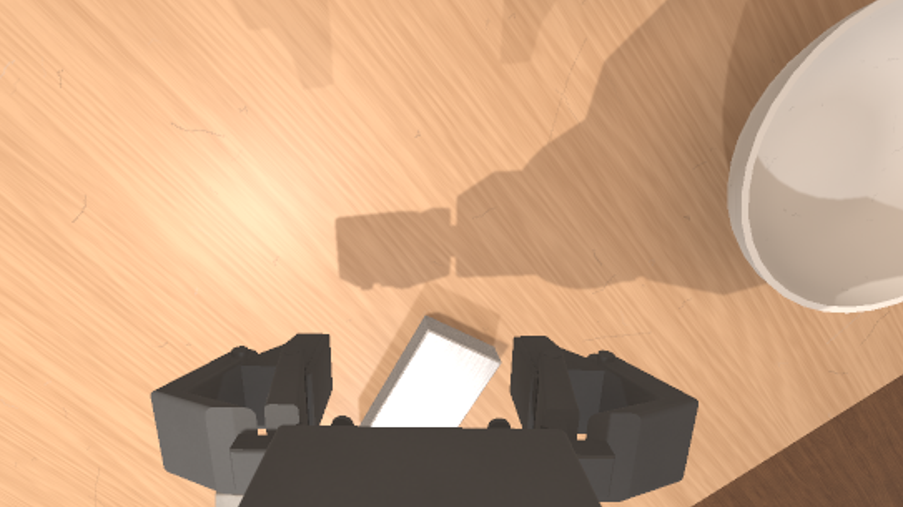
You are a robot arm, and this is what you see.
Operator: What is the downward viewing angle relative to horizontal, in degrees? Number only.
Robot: 70
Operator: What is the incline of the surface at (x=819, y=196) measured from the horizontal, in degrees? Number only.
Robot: 0
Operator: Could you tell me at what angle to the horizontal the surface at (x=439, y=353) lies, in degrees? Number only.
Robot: 0
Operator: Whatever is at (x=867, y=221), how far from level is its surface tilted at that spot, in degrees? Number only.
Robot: 34
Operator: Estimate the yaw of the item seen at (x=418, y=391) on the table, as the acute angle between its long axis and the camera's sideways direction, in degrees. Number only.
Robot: 60
